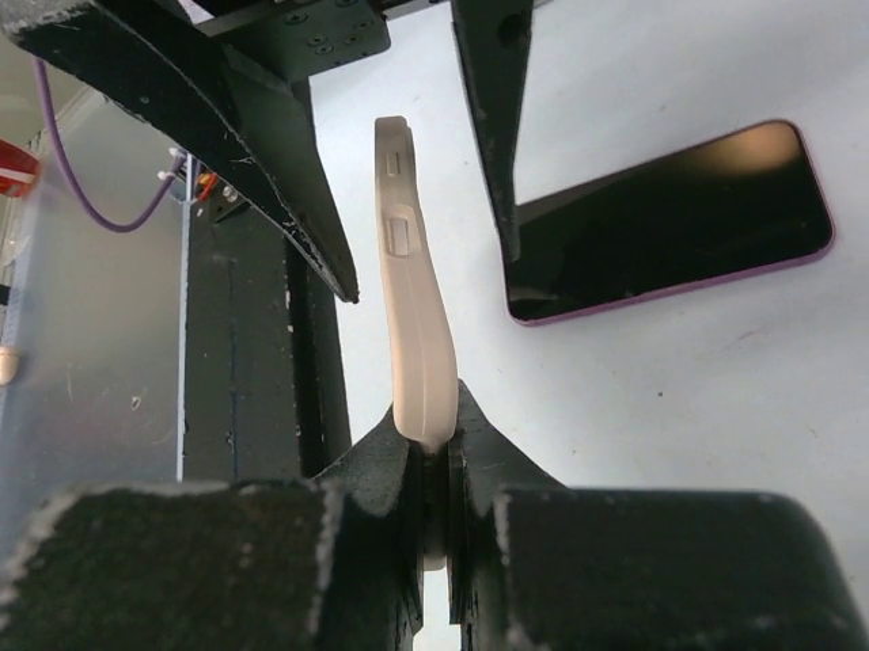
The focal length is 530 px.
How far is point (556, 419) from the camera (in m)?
0.26
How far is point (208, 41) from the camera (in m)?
0.12
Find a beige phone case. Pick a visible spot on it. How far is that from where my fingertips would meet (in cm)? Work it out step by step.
Where the fingertips would meet: pixel (436, 389), depth: about 14.9 cm
Beige phone case: pixel (421, 339), depth: about 10.4 cm
Ahead = object depth - fingertip depth = 10.4 - 14.9 = -4.5 cm
Right of the fingertips: about -0.2 cm
Down from the fingertips: about -1.5 cm
Distance = sqrt(ahead^2 + right^2 + down^2) = sqrt((-4.5)^2 + (-0.2)^2 + (-1.5)^2) = 4.7 cm
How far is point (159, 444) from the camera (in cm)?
42.6
